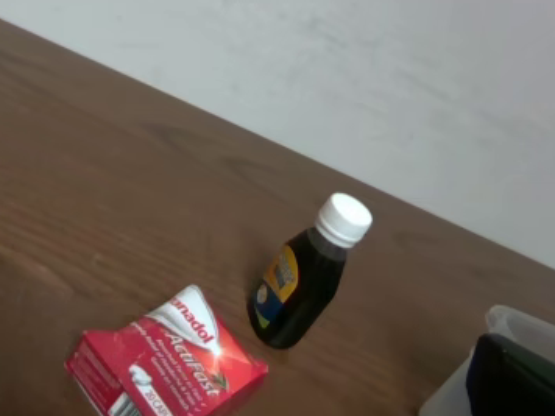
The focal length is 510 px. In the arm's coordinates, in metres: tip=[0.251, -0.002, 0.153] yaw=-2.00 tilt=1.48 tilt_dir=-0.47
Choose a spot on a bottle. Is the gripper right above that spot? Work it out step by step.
Bottle: at (292, 295)
Spot straight below the gripper: below the picture
Error right in the picture ≈ 0.108 m
Error up in the picture ≈ 0.177 m
Picture right, in the arm's axes = (cos(yaw), sin(yaw)) = (cos(-2.00), sin(-2.00)) = (-0.416, -0.909)
Picture up, in the arm's axes = (-sin(yaw), cos(yaw)) = (0.909, -0.416)
Move = error right × picture right + error up × picture up = 0.108 × (-0.416, -0.909) + 0.177 × (0.909, -0.416) = (0.116, -0.172) m
New position = tip + move = (0.251, -0.002) + (0.116, -0.172) = (0.367, -0.174) m
Distance to move = √(0.116² + (-0.172)²) = 0.207 m
Lined up (within 0.02 m)? 0.207 ≥ 0.02, so no
